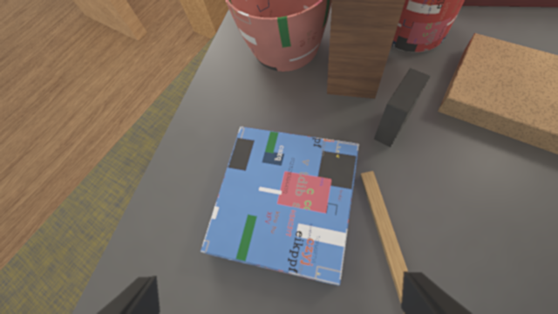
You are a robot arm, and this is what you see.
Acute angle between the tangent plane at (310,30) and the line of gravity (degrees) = 8
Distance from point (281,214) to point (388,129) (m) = 0.109
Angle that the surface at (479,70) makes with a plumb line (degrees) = 90
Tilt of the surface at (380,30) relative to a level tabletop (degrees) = 90
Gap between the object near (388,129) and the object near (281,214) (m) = 0.021
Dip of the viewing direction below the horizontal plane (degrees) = 65
